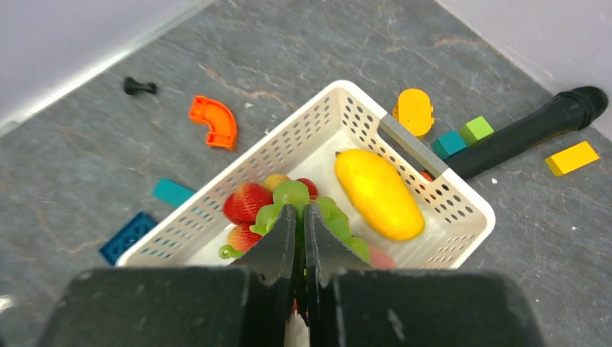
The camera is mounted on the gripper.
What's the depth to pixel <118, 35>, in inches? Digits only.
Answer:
19.9
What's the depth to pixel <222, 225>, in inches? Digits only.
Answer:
14.3
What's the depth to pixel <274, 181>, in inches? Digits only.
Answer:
12.8
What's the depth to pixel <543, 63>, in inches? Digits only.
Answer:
15.6
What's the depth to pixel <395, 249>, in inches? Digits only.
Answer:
13.8
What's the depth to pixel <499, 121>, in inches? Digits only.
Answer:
15.7
